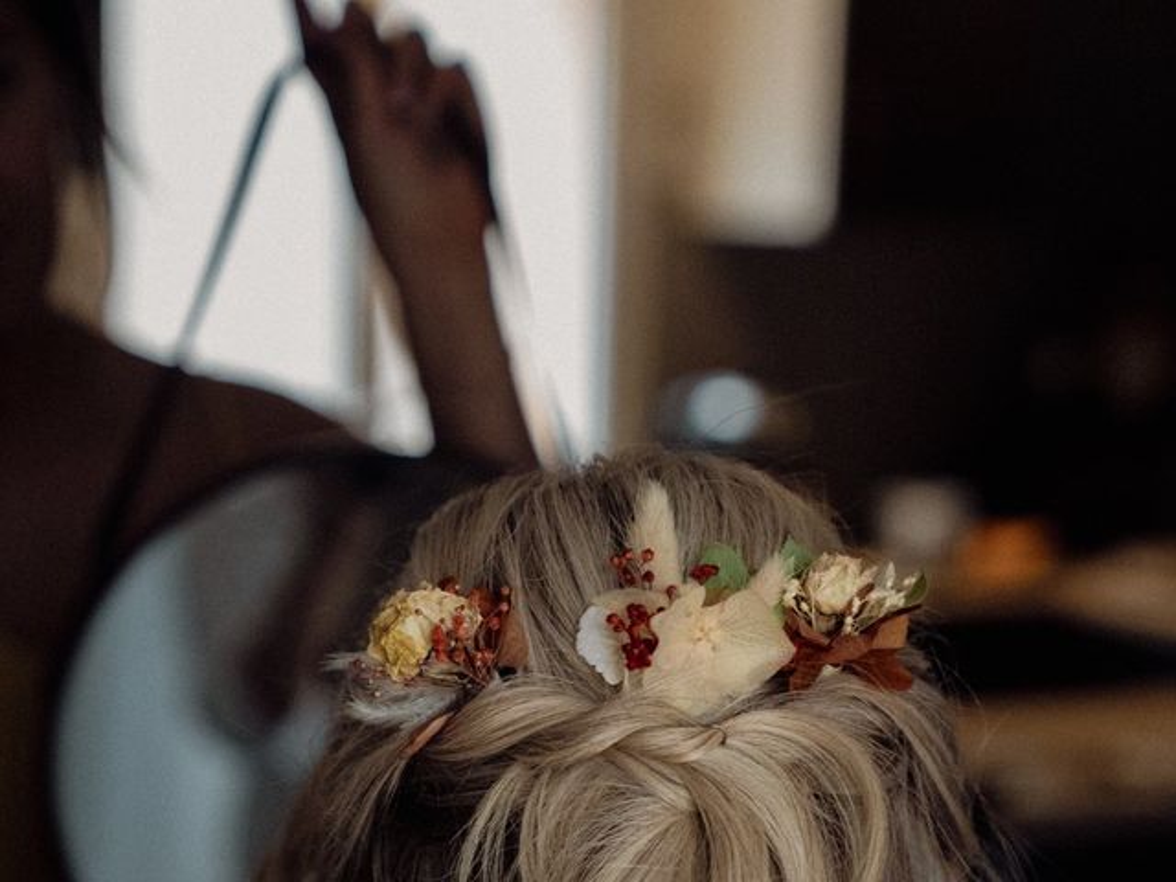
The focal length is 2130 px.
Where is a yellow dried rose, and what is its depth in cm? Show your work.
Pixel: (416, 627)
Opposite edges: (375, 656), (460, 596)
Apparent span = √((460 - 375)² + (656 - 596)²) = 104 px
True span ≈ 3.4 cm
Distance from the camera = focal length × true span / apparent span = 2130 × 3.4 / 104 = 69.6 cm
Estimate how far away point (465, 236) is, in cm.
105.1
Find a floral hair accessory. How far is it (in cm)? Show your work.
Pixel: (741, 616)
Opposite edges: (587, 612), (903, 623)
Apparent span = √((903 - 587)² + (623 - 612)²) = 316 px
True span ≈ 10.4 cm
Distance from the camera = focal length × true span / apparent span = 2130 × 10.4 / 316 = 70.1 cm
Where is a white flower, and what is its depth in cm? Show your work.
Pixel: (715, 649)
Opposite edges: (644, 677), (780, 625)
Apparent span = √((780 - 644)² + (677 - 625)²) = 146 px
True span ≈ 4.7 cm
Distance from the camera = focal length × true span / apparent span = 2130 × 4.7 / 146 = 68.6 cm
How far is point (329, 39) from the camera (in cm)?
102.4
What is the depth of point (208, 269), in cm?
103.7
